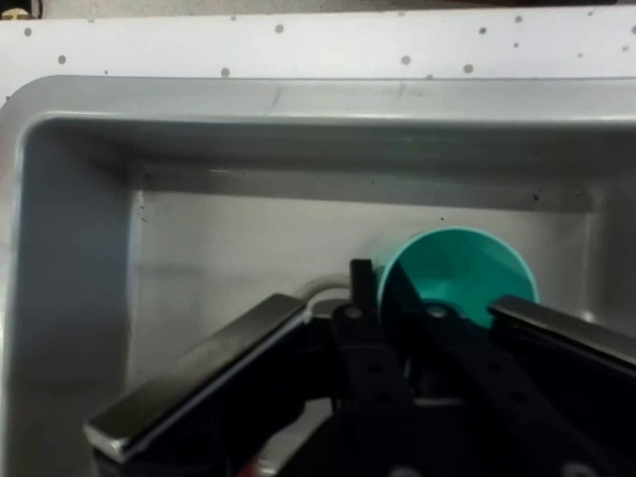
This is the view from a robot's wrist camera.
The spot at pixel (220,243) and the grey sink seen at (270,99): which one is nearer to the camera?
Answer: the grey sink seen at (270,99)
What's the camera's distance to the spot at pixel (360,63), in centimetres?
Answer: 15 centimetres
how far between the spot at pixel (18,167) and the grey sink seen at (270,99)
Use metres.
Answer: 0.09 metres
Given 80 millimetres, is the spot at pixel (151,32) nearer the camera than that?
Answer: no
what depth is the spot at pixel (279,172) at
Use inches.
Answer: 9 inches
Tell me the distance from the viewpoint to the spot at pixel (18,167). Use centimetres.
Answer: 17 centimetres
